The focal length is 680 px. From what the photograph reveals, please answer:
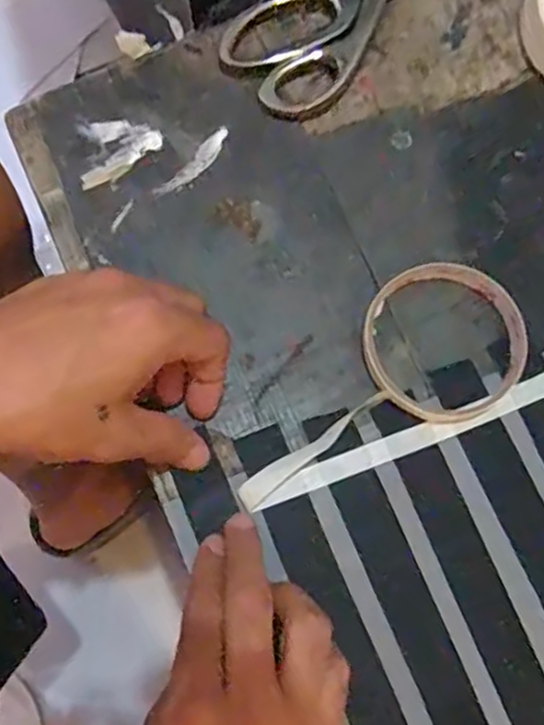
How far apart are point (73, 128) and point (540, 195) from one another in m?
0.27

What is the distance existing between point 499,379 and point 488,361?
0.01 metres

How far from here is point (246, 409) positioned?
1.157 feet

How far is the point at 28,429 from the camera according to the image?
258 mm

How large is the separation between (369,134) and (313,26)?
68 millimetres

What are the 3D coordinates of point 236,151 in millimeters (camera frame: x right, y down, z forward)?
(-20, -116, 390)

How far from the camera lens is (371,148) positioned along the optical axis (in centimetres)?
39.7

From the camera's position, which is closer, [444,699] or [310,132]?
[444,699]

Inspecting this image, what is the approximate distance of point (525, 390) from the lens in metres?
0.36

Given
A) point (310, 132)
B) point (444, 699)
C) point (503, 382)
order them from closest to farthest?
1. point (444, 699)
2. point (503, 382)
3. point (310, 132)

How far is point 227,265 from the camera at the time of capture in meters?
0.37

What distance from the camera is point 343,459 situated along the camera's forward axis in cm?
34.6

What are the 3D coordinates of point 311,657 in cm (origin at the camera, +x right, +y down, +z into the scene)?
(1.6, 12.3, 27.4)

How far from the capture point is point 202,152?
0.39 m

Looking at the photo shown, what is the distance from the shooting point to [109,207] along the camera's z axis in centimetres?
37.9

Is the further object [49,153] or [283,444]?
[49,153]

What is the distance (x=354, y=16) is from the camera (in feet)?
1.32

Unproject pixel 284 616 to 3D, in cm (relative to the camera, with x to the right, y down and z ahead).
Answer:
(0.5, 10.9, 28.1)

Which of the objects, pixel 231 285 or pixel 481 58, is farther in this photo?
pixel 481 58

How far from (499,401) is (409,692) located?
0.15m

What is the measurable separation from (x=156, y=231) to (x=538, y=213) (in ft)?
0.69

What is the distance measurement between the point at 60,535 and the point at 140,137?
41.1cm

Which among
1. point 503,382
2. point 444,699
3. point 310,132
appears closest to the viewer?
point 444,699
